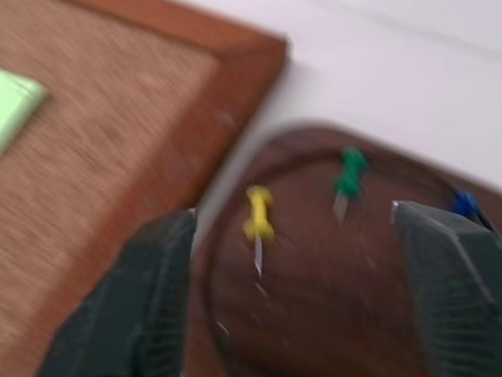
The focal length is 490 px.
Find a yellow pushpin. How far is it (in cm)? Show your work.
Location: (258, 229)
Opposite edges: (256, 185), (260, 277)
Apparent size = √((260 − 256)² + (277 − 185)²) = 92 px
Physical size ≈ 2.7 cm
Distance = focal length × physical size ÷ apparent size = 490 × 2.7 ÷ 92 = 14.4 cm
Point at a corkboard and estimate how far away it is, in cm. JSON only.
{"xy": [155, 82], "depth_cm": 16.6}
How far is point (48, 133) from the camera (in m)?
0.155
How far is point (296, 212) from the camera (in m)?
0.144
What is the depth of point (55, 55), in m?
0.173
